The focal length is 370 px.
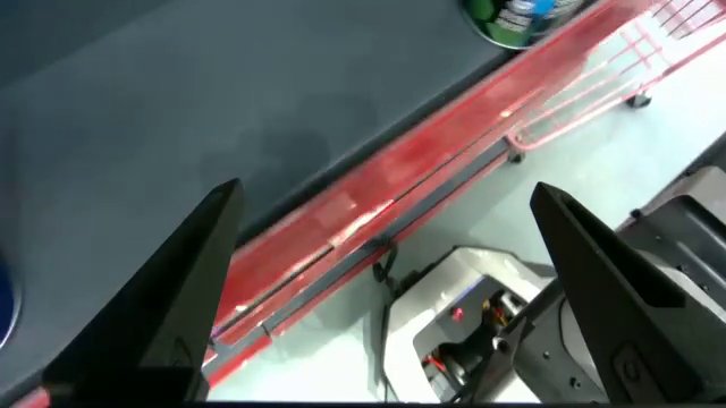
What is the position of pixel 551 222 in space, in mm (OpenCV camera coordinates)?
(59, 3, 115)

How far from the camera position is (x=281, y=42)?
0.215m

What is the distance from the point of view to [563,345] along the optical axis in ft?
1.133

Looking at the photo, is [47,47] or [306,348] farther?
[306,348]

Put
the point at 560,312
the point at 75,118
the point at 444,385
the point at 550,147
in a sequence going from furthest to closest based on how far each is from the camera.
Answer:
the point at 550,147
the point at 444,385
the point at 560,312
the point at 75,118

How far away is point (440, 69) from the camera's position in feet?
0.715

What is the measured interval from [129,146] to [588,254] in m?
0.211

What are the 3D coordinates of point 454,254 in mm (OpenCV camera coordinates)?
(231, 108, 934)

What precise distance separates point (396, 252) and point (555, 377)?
0.742 metres

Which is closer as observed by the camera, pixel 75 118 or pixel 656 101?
pixel 75 118

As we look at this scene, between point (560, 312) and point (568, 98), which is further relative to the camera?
point (568, 98)

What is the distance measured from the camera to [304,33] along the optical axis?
21.7 centimetres

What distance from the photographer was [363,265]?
1042mm

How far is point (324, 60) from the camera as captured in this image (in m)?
0.214

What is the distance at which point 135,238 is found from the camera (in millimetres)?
184

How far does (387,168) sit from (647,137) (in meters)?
1.549

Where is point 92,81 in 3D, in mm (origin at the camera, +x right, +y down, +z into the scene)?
(-148, -72, 201)

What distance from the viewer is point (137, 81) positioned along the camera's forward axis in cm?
20.3

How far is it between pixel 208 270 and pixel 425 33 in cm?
19.5

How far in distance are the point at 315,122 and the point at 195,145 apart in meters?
0.065

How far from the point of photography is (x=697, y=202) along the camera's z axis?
36.7 cm

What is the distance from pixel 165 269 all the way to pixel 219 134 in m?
0.132

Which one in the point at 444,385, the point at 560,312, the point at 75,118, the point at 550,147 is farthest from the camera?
the point at 550,147
